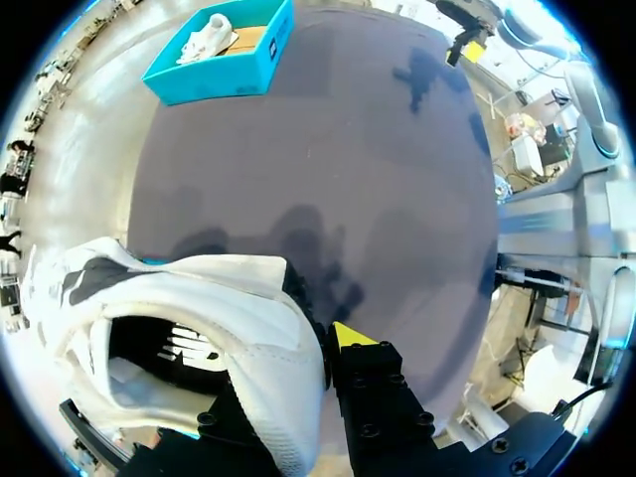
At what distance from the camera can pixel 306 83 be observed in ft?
1.300

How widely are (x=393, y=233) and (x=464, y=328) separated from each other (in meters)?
0.340

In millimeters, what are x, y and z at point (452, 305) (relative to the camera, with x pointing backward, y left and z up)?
(-416, -329, -150)

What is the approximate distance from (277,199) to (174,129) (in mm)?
342

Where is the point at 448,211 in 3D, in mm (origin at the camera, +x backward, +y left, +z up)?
(-415, -307, 75)

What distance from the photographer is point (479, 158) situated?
425 millimetres

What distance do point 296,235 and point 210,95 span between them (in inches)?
16.10

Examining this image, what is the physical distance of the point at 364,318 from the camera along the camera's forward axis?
402 millimetres

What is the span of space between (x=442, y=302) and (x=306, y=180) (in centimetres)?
40.8

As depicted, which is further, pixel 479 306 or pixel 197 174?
pixel 479 306

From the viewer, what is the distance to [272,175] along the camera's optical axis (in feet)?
1.285

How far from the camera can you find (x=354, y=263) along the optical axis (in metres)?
0.401

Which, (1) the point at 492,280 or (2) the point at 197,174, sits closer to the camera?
(2) the point at 197,174

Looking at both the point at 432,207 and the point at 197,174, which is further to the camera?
the point at 432,207

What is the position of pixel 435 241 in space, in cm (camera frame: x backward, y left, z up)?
(-41.3, -26.4, 0.3)

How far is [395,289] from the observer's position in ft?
1.333

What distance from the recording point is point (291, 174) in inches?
15.51

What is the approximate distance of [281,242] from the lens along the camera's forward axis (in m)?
0.392

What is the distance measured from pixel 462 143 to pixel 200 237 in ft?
2.248

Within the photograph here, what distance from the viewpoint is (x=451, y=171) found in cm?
41.7

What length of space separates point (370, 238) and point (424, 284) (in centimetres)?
16.6
